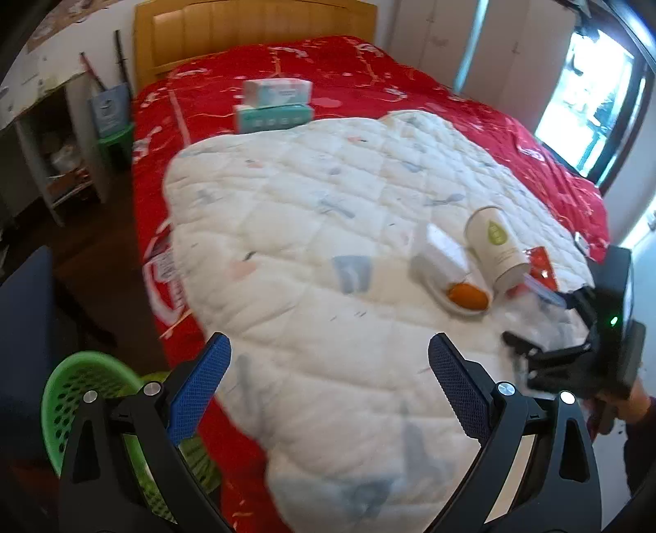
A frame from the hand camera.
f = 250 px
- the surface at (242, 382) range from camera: 17 centimeters
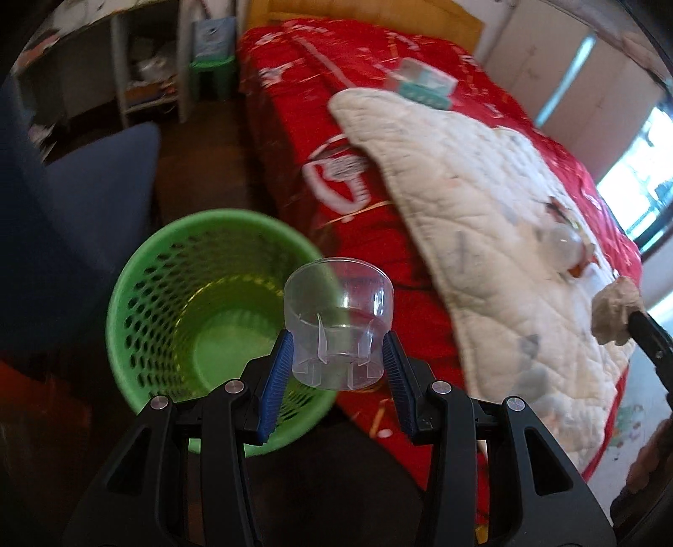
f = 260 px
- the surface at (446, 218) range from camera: 27 centimeters
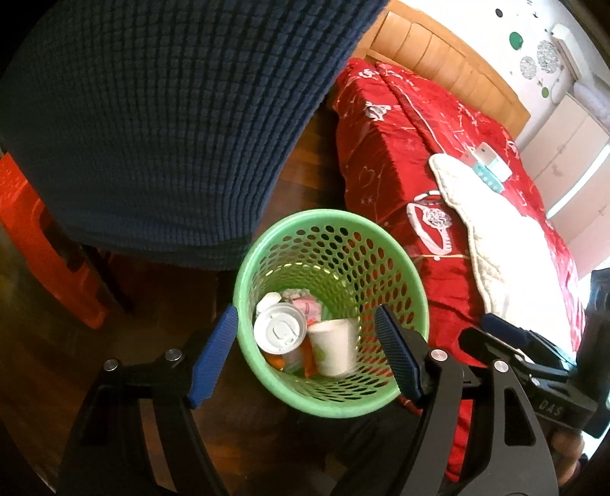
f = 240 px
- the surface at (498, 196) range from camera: 50 centimeters
